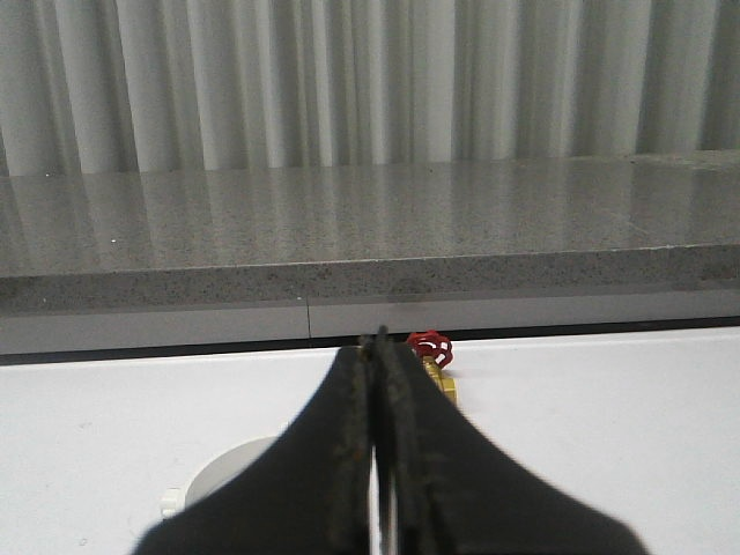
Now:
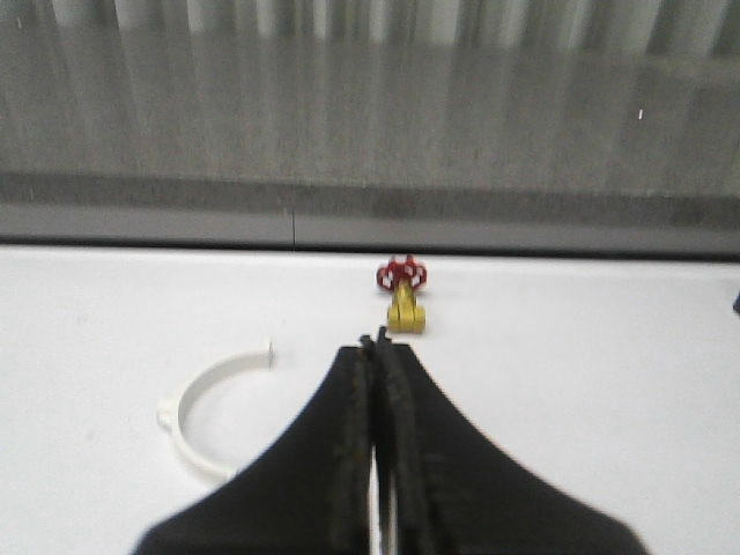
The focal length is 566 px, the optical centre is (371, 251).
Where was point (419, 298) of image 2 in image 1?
[446, 376]
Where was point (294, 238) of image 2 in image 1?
[310, 334]
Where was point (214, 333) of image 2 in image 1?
[227, 423]
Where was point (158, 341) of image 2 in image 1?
[167, 436]
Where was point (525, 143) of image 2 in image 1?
[534, 220]
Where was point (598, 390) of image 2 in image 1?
[659, 449]
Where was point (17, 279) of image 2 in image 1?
[23, 388]
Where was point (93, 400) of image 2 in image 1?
[93, 499]
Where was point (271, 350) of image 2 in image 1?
hidden
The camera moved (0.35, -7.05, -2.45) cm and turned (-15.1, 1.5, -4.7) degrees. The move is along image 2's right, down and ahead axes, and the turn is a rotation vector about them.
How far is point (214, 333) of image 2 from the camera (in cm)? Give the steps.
Same point in image 1: (227, 423)
Lens distortion: small
Corrected for the turn = (227, 423) rotated by (15.1, -1.5, 4.7) degrees = (210, 257)
Disparity in y = 257 - 333 = -76 px
Pixels from centre = 257 - 251 = 6 px
Depth = (focal length * move down - pixels from centre * move ahead) / disparity = (566 * (-7.05) - 6 * (-2.45)) / (-76) = (-3990.3 - (-14.7)) / (-76) = -3975.6 / (-76) = 52.3 cm
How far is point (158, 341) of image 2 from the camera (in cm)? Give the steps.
Same point in image 1: (167, 436)
Lens distortion: small
Corrected for the turn = (167, 436) rotated by (15.1, -1.5, 4.7) degrees = (152, 265)
Disparity in y = 265 - 341 = -76 px
Pixels from centre = 265 - 251 = 14 px
Depth = (focal length * move down - pixels from centre * move ahead) / disparity = (566 * (-7.05) - 14 * (-2.45)) / (-76) = (-3990.3 - (-34.3)) / (-76) = -3956 / (-76) = 52.1 cm
